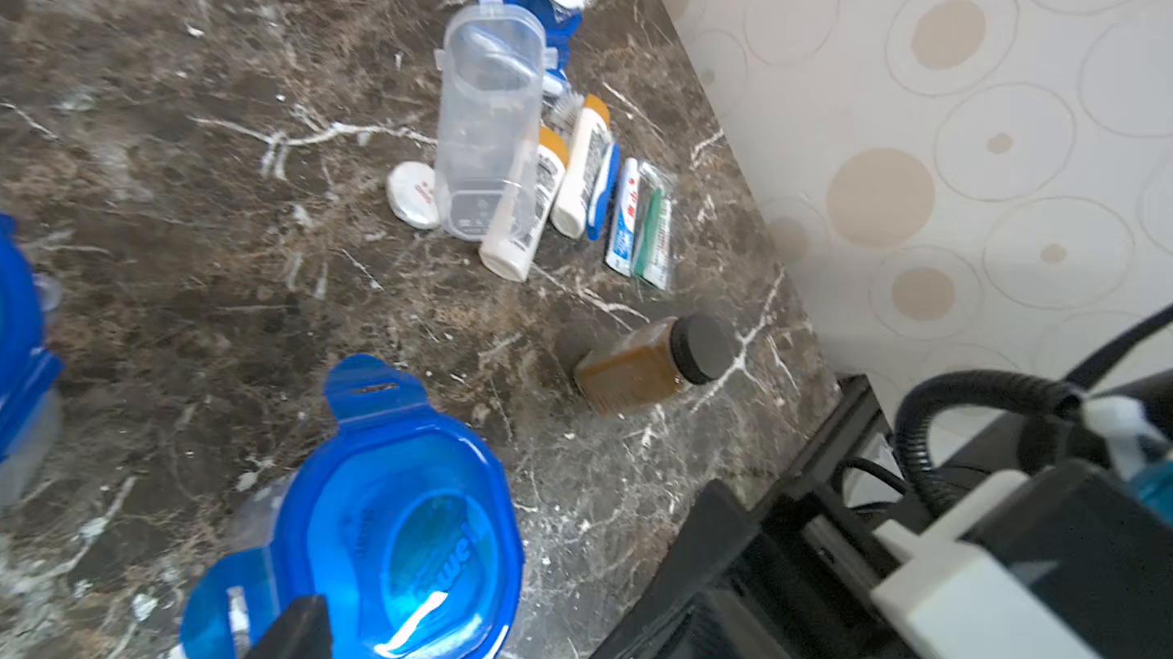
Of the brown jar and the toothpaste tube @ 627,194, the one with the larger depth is the toothpaste tube.
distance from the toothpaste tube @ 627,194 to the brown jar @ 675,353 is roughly 19 centimetres
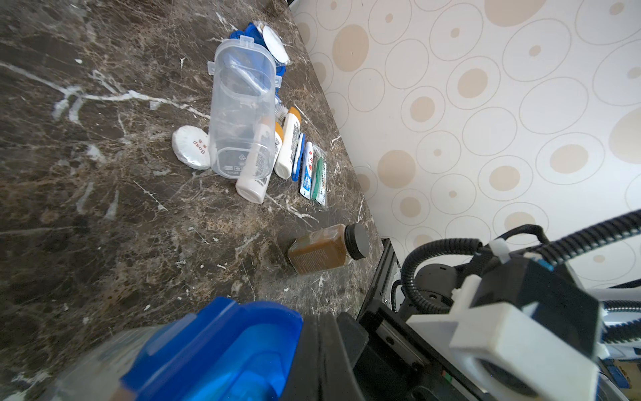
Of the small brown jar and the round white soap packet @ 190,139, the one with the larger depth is the small brown jar.
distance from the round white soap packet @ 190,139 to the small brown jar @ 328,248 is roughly 19 centimetres
